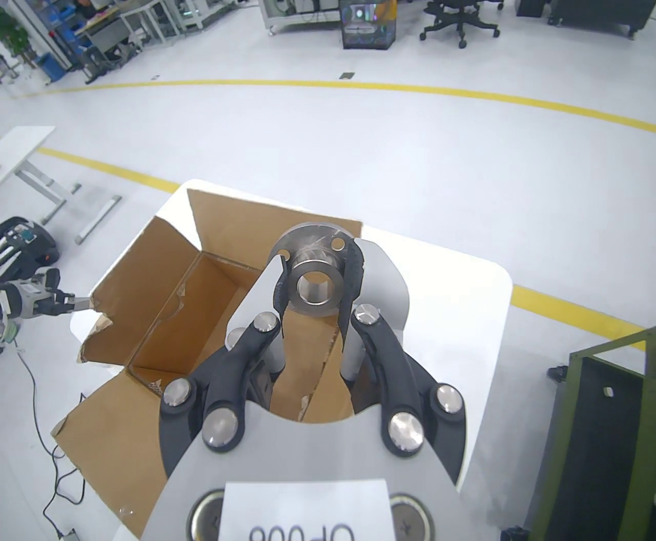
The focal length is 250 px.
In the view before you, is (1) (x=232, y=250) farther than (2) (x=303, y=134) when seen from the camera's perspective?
No

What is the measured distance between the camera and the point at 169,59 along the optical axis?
320.7cm

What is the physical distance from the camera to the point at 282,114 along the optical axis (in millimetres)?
2002

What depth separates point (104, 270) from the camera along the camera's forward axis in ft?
5.23

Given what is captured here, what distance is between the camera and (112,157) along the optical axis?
7.376ft

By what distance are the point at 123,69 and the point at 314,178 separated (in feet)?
13.75

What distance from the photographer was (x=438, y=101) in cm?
169.1

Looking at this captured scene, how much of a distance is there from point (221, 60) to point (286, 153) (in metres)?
2.14

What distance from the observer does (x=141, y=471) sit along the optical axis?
27.6 centimetres

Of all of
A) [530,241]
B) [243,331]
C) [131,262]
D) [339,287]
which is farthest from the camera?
[530,241]

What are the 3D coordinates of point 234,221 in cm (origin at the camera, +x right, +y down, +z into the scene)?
(-12.9, -6.8, 38.7)

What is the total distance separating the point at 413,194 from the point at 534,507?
1369 mm

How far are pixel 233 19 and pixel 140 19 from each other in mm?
1376

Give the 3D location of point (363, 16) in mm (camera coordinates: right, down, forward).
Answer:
(433, -2256, 2065)

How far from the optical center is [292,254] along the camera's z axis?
135 millimetres

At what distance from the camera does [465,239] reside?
3.881 ft

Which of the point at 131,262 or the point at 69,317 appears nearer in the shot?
the point at 131,262

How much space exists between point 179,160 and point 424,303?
2222mm

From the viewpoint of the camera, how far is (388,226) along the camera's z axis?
1.31 meters

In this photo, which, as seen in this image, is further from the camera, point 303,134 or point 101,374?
point 303,134

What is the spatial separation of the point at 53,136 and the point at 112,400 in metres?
4.34

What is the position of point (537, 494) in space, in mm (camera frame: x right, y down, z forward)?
(731, 747, 701)

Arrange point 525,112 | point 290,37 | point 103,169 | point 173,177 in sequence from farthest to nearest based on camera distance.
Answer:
point 290,37
point 103,169
point 173,177
point 525,112
